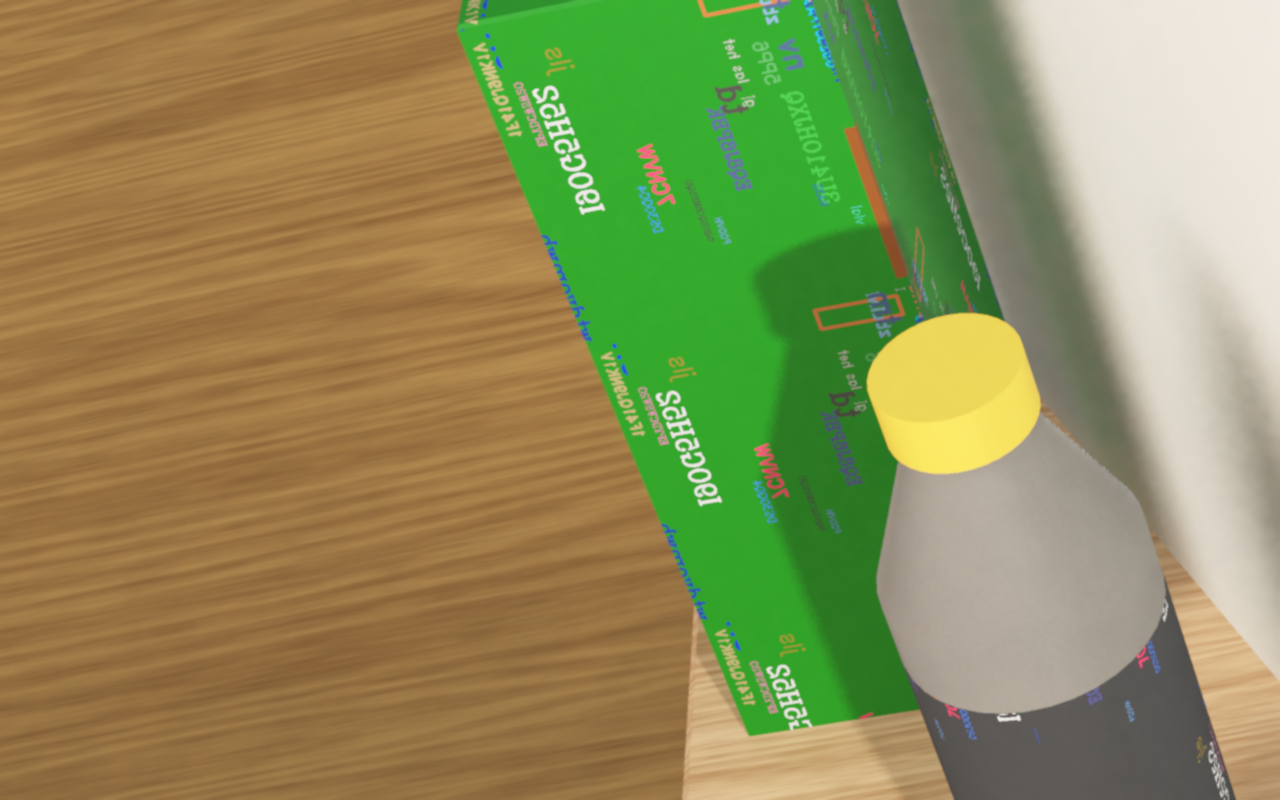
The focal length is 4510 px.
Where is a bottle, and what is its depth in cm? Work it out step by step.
Location: (1027, 588)
Edges: (887, 622), (1150, 537)
Span in pixels = √((1150 - 887)² + (622 - 537)²) = 276 px
Real span ≈ 5.3 cm
Depth = focal length · real span / span in pixels = 4510 · 5.3 / 276 = 86.6 cm
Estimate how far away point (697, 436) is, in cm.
95.9
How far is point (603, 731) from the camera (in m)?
2.085
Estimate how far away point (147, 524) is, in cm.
230.5
